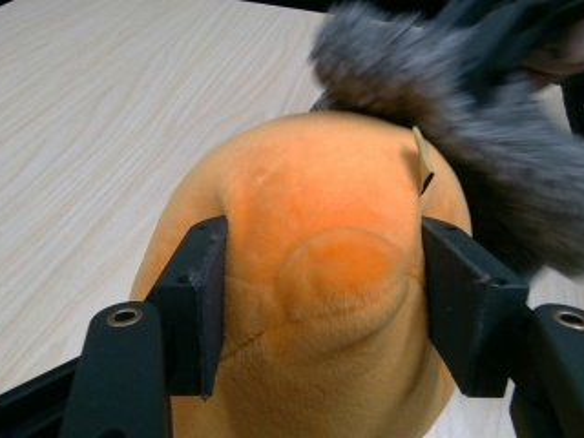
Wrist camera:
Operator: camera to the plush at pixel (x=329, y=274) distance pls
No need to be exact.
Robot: The plush at pixel (x=329, y=274) sits about 0.08 m away.
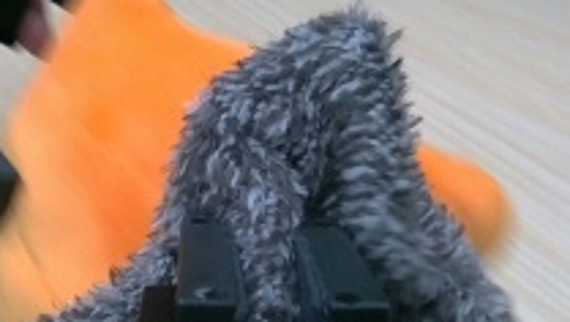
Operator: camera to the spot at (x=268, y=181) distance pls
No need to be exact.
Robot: The spot at (x=268, y=181) sits about 0.09 m away.
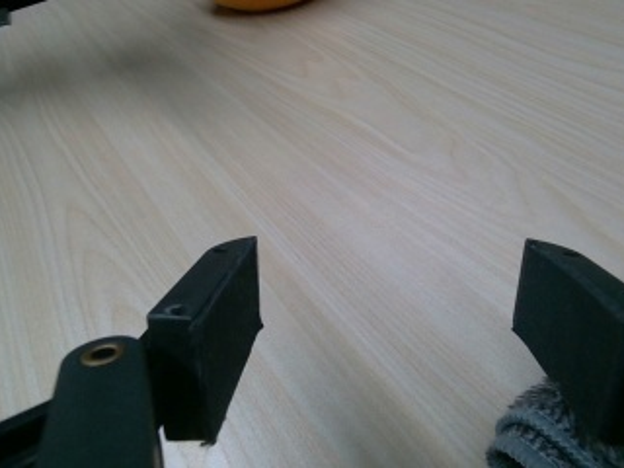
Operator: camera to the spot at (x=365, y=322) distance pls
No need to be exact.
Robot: The spot at (x=365, y=322) sits about 0.16 m away.
